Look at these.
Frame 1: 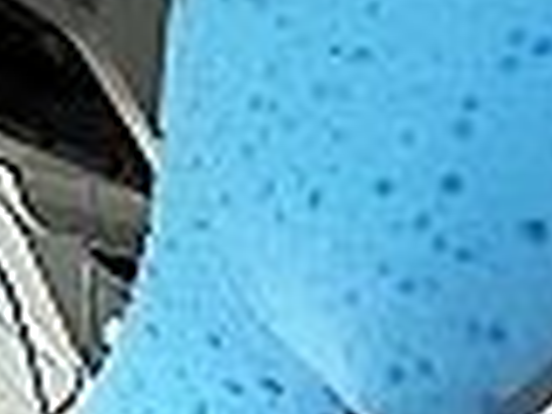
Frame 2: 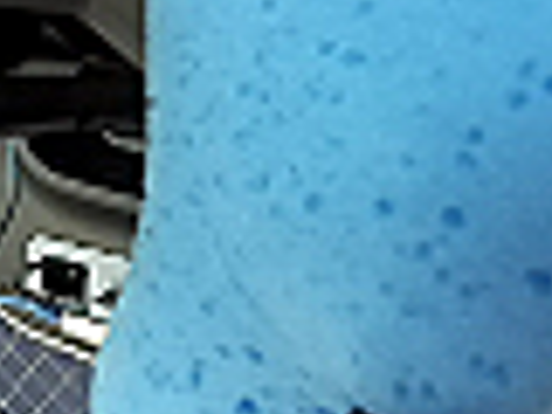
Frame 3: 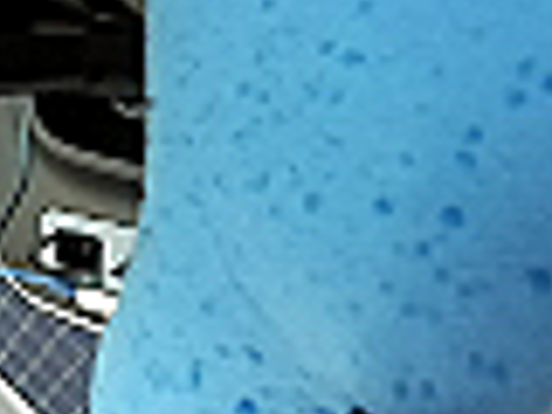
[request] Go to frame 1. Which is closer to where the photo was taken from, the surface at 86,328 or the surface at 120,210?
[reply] The surface at 120,210
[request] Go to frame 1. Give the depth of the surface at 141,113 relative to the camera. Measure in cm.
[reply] Approx. 24.2 cm
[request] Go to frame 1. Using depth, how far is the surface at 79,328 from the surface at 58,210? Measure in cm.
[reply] Approx. 20.2 cm
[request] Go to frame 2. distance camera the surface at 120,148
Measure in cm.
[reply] Approx. 41.4 cm
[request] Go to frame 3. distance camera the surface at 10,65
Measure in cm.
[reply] Approx. 18.6 cm
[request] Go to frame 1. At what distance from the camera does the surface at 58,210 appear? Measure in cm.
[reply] Approx. 35.6 cm
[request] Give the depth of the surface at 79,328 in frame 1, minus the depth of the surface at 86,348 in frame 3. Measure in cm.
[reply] -45.0 cm
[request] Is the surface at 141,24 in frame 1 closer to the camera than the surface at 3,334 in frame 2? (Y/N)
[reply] Y
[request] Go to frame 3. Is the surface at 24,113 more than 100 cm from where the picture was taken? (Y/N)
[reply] N
